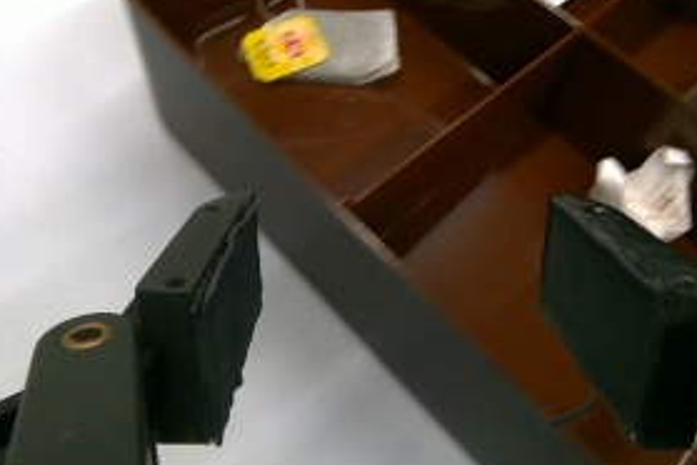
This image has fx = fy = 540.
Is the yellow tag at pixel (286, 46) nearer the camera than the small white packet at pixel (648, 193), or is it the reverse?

The small white packet.

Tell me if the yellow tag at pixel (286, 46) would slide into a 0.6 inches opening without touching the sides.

No.

